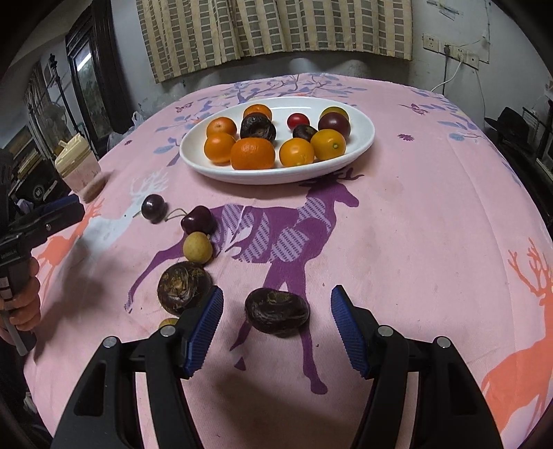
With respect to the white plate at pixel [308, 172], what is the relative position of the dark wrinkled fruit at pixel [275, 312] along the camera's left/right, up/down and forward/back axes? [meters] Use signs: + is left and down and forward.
(+0.027, +0.094, -0.065)
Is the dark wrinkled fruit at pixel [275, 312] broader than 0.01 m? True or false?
True
